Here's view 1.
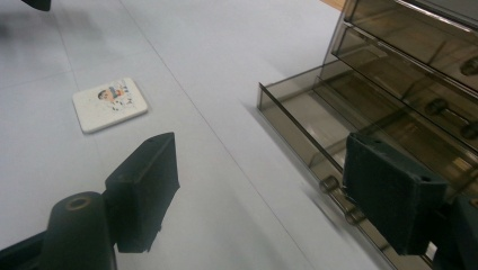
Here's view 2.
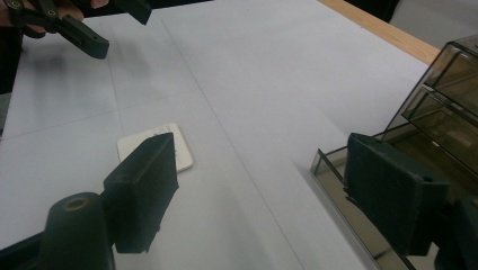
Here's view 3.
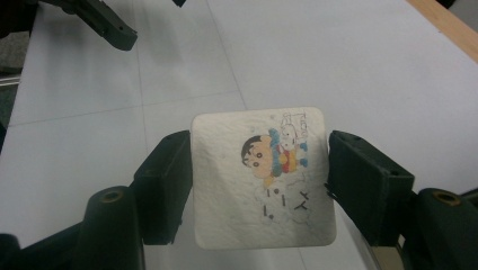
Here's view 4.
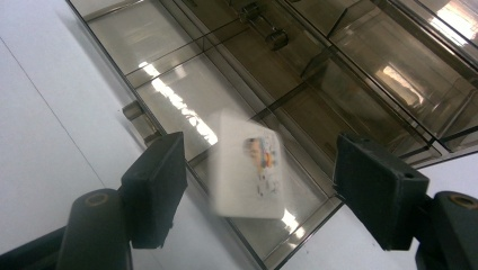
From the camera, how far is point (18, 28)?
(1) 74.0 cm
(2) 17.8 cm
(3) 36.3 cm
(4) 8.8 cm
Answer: (2) 17.8 cm
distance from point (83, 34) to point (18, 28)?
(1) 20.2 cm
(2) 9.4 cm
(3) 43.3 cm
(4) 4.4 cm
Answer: (4) 4.4 cm
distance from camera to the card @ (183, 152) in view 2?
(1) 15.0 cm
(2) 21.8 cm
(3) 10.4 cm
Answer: (2) 21.8 cm
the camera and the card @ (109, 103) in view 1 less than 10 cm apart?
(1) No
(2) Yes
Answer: (1) No
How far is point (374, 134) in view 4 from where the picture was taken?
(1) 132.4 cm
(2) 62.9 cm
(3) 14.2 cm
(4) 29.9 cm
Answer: (3) 14.2 cm
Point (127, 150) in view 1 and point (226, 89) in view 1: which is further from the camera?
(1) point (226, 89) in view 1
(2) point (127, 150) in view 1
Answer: (1) point (226, 89) in view 1
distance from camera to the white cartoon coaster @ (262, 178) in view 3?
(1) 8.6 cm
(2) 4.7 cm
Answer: (1) 8.6 cm
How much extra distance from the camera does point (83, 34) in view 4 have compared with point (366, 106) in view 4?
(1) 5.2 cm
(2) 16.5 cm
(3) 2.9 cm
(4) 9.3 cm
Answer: (1) 5.2 cm
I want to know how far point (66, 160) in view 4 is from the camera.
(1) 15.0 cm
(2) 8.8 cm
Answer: (1) 15.0 cm
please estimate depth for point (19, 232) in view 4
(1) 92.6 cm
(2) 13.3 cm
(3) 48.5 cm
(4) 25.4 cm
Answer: (2) 13.3 cm
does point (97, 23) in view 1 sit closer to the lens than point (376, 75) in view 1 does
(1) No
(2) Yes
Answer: (1) No
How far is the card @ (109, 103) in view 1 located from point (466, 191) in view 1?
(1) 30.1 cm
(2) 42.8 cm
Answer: (1) 30.1 cm
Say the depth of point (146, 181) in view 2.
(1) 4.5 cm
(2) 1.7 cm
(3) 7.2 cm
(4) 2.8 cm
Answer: (3) 7.2 cm
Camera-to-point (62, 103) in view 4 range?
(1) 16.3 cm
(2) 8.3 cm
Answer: (1) 16.3 cm
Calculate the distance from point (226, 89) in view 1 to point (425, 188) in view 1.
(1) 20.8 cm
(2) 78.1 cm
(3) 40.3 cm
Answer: (1) 20.8 cm
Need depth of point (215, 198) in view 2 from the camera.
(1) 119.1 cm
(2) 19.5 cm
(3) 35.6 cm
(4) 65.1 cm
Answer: (2) 19.5 cm
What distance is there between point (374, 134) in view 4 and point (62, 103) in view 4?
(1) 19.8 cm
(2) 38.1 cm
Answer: (1) 19.8 cm
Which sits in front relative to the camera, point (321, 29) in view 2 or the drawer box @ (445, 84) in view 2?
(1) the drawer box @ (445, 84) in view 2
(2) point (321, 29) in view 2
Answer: (1) the drawer box @ (445, 84) in view 2
